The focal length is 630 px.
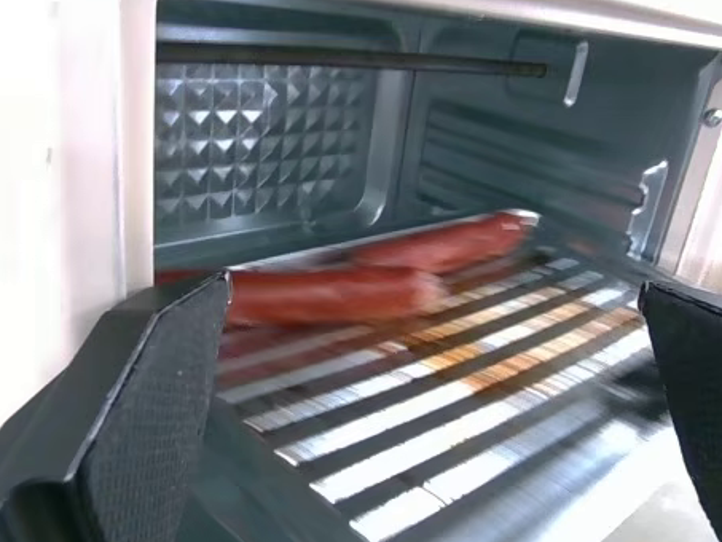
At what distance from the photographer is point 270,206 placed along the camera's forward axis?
0.429 meters

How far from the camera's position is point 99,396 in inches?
2.59

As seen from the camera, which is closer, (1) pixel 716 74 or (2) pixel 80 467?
(2) pixel 80 467

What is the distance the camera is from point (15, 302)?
10.9cm

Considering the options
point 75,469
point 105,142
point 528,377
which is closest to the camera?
point 75,469

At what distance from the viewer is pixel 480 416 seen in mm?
216

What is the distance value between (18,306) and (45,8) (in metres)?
0.048

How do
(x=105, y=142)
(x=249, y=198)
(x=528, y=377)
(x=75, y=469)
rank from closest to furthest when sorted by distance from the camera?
(x=75, y=469) < (x=105, y=142) < (x=528, y=377) < (x=249, y=198)

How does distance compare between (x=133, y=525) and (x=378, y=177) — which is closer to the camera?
(x=133, y=525)

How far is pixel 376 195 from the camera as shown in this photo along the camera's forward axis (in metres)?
0.465

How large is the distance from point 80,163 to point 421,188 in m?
0.360

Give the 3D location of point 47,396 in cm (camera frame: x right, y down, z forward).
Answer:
(-3.3, 1.3, 6.7)

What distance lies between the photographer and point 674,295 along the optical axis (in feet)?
0.306

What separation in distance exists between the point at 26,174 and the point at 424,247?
228mm

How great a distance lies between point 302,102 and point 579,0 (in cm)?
26.6

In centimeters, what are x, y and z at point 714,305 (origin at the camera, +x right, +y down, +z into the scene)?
(4.8, 0.5, 8.3)

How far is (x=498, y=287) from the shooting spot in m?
0.324

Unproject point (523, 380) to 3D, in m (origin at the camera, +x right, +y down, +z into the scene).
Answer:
(0.065, 0.043, 0.247)

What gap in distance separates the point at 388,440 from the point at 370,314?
78mm

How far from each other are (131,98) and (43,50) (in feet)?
0.047

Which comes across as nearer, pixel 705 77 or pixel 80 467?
pixel 80 467

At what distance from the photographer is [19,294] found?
10.7 cm

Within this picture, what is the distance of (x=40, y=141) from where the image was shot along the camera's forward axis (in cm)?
9.7
